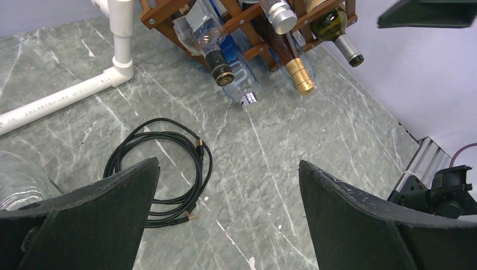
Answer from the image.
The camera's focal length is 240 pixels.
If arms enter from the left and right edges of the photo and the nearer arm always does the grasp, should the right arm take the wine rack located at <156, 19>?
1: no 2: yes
1
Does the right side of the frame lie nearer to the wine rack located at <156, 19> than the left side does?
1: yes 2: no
2
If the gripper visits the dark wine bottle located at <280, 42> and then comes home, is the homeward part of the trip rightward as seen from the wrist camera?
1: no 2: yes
1
